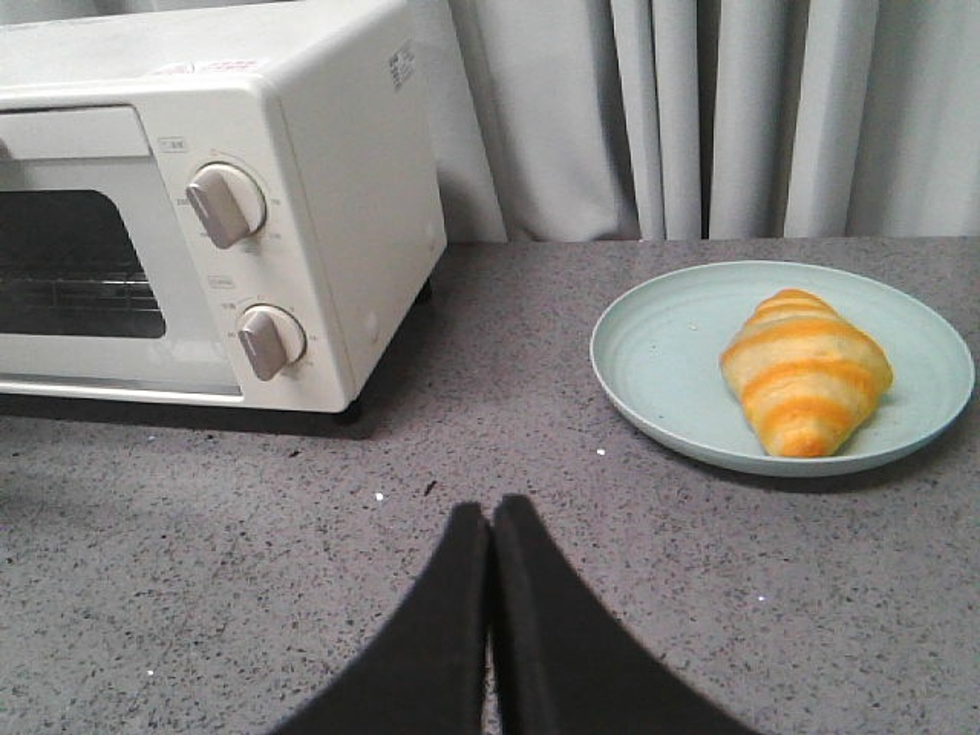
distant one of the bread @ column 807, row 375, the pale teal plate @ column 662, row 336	The pale teal plate
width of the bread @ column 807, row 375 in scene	0.075 meters
